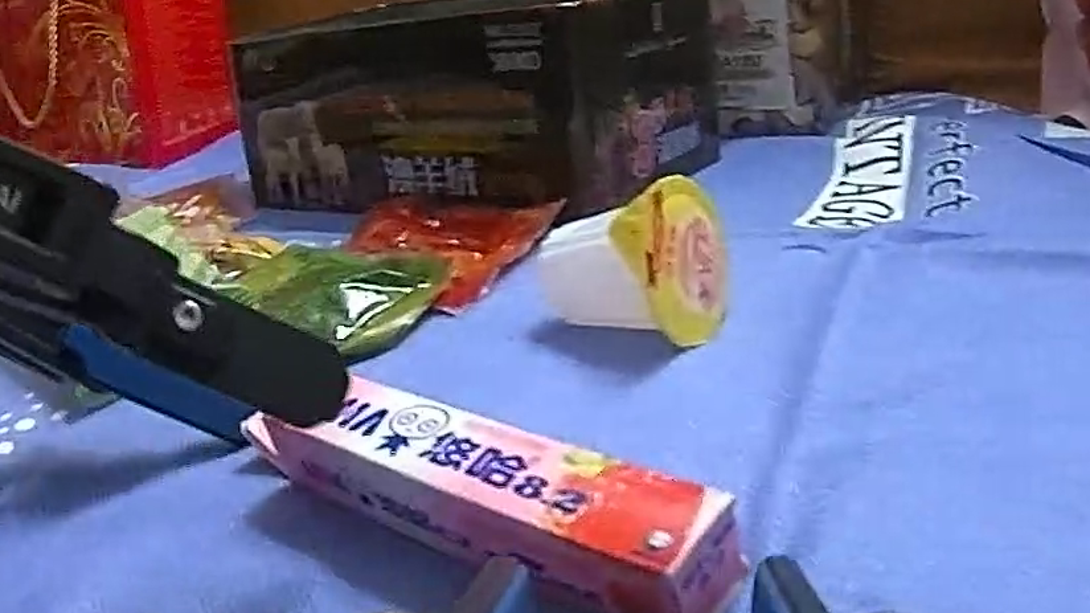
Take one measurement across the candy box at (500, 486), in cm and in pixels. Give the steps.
Actual size ≈ 2.6 cm
Endpoints: (469, 561), (524, 432)
Apparent size = √((524 − 469)² + (561 − 432)²) = 140 px
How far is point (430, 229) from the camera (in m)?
0.358
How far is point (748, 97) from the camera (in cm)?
48.3
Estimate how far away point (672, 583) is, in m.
0.151
